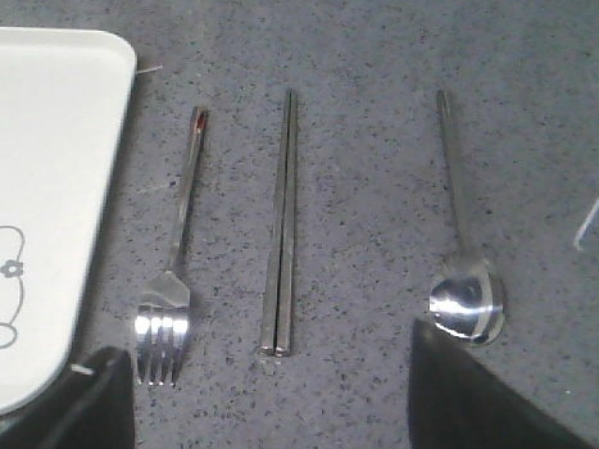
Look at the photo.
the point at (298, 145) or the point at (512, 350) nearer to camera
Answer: The point at (512, 350).
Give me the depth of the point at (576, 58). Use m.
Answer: 0.450 m.
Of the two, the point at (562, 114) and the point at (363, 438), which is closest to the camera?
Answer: The point at (363, 438).
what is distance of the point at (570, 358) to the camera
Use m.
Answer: 0.306 m.
